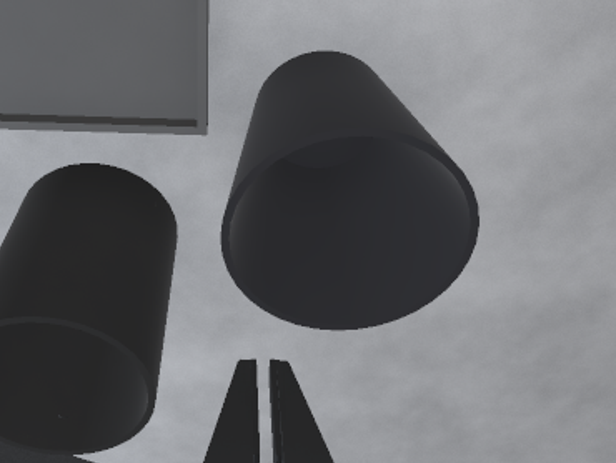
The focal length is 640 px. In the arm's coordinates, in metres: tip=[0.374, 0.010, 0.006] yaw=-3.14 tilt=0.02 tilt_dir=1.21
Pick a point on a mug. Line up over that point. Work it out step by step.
Mug: pixel (80, 277)
Going straight down, the gripper lands at: (255, 151)
Gap right in the image: about -0.065 m
Gap up in the image: about -0.051 m
Image right, in the arm's axes = (cos(yaw), sin(yaw)) = (cos(-3.14), sin(-3.14)) = (-1.000, -0.002)
Image up, in the arm's axes = (-sin(yaw), cos(yaw)) = (0.002, -1.000)
Move = gap right * image right + gap up * image up = -0.065 * (-1.000, -0.002) + (-0.051) * (0.002, -1.000) = (0.065, 0.051) m
Target = tip + move = (0.374, 0.010) + (0.065, 0.051) = (0.439, 0.061) m
Distance to move = sqrt(0.065^2 + 0.051^2) = 0.083 m
Lined up before moving (within 0.02 m)? 0.083 >= 0.02, so no
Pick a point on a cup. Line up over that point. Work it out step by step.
Cup: pixel (343, 200)
Going straight down, the gripper lands at: (255, 151)
Gap right in the image: about 0.043 m
Gap up in the image: about -0.047 m
Image right, in the arm's axes = (cos(yaw), sin(yaw)) = (cos(-3.14), sin(-3.14)) = (-1.000, -0.002)
Image up, in the arm's axes = (-sin(yaw), cos(yaw)) = (0.002, -1.000)
Move = gap right * image right + gap up * image up = 0.043 * (-1.000, -0.002) + (-0.047) * (0.002, -1.000) = (-0.043, 0.047) m
Target = tip + move = (0.374, 0.010) + (-0.043, 0.047) = (0.331, 0.057) m
Distance to move = sqrt((-0.043)^2 + 0.047^2) = 0.064 m
Lined up before moving (within 0.02 m)? 0.064 >= 0.02, so no
